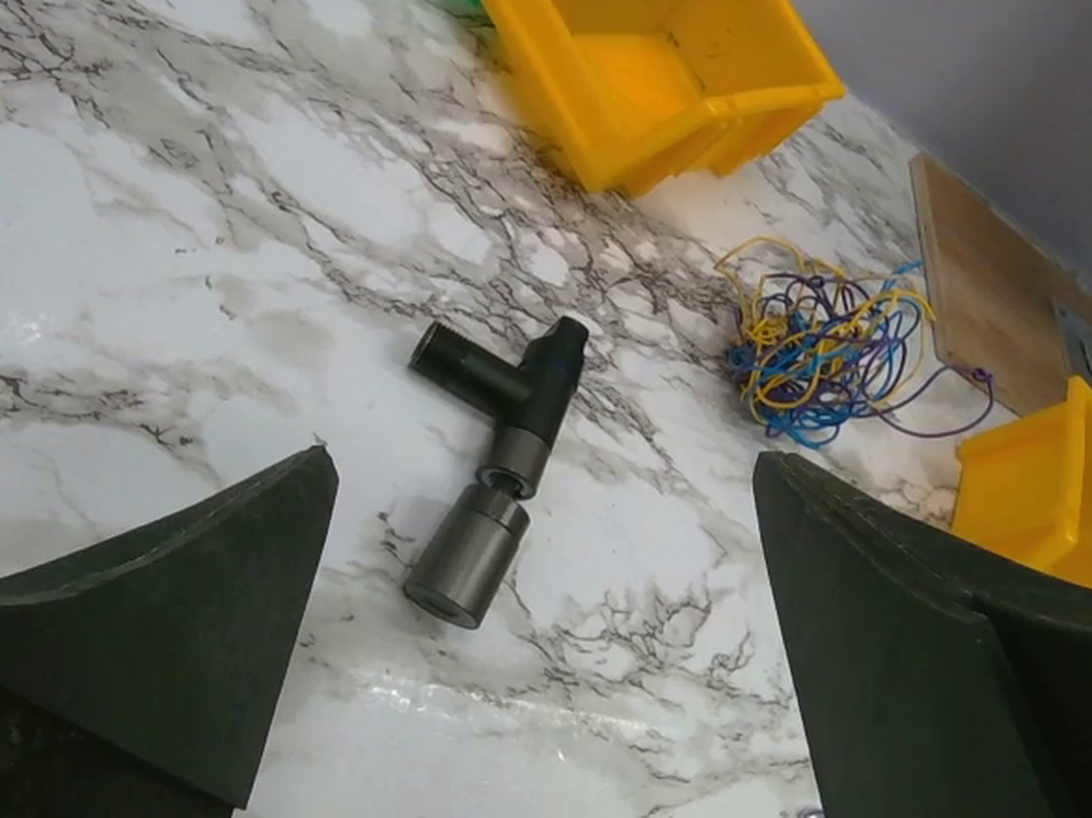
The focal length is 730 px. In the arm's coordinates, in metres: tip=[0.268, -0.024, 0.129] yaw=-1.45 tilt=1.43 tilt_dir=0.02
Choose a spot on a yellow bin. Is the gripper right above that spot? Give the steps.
Yellow bin: at (1061, 492)
Going straight down, the gripper lands at: (359, 591)
Gap right in the image ≈ 0.336 m
Gap up in the image ≈ 0.078 m
Image right, in the arm's axes = (cos(yaw), sin(yaw)) = (cos(-1.45), sin(-1.45)) = (0.121, -0.993)
Image up, in the arm's axes = (-sin(yaw), cos(yaw)) = (0.993, 0.121)
Move = gap right * image right + gap up * image up = 0.336 * (0.121, -0.993) + 0.078 * (0.993, 0.121) = (0.118, -0.324) m
Goal = tip + move = (0.268, -0.024) + (0.118, -0.324) = (0.386, -0.348) m
Length of the move = sqrt(0.118^2 + (-0.324)^2) = 0.345 m
Lined up (within 0.02 m)? 0.345 >= 0.02, so no
